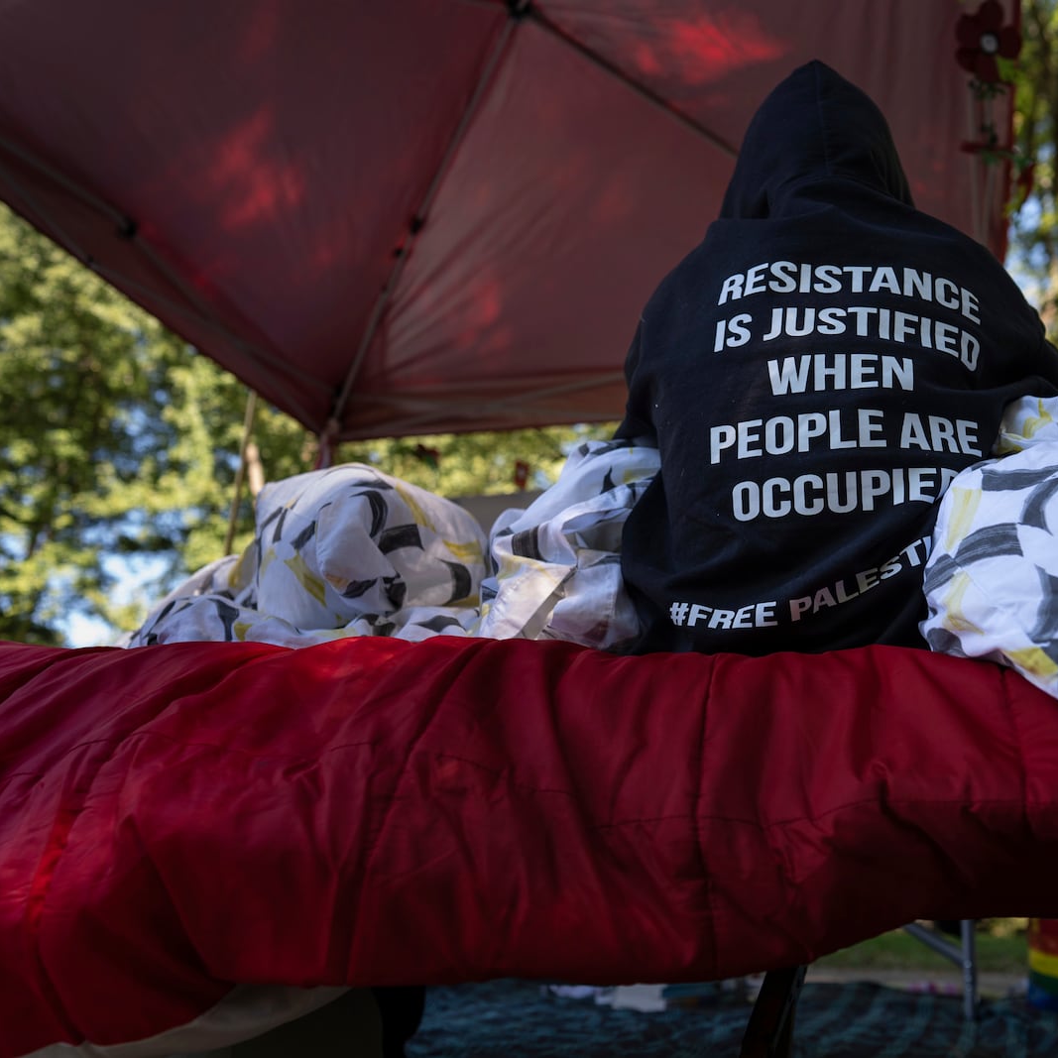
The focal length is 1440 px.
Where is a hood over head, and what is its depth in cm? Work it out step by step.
Position in the image: (812, 145)
Opposite edges: (730, 177), (883, 118)
Span in pixels = √((883 - 730)² + (177 - 118)²) = 164 px
Real span ≈ 25.9 cm
Depth = focal length × real span / span in pixels = 1440 × 25.9 / 164 = 227.4 cm
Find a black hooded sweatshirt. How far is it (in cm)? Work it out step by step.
Position in the image: (815, 391)
Opposite edges: (754, 652), (878, 110)
Span in pixels = √((878 - 754)² + (652 - 110)²) = 556 px
Real span ≈ 72.5 cm
Depth = focal length × real span / span in pixels = 1440 × 72.5 / 556 = 187.8 cm
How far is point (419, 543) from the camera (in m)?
2.201
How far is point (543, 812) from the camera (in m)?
1.434
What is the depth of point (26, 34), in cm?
333.4
